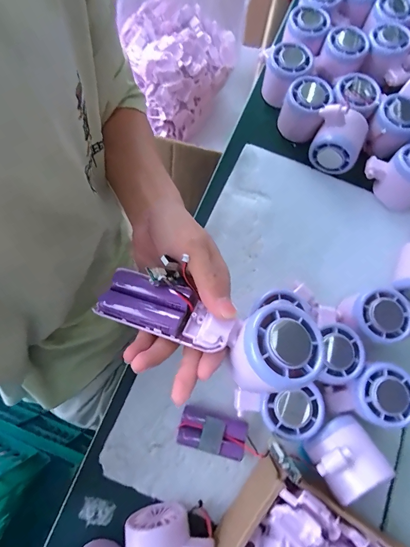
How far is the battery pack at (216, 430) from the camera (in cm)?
30.7
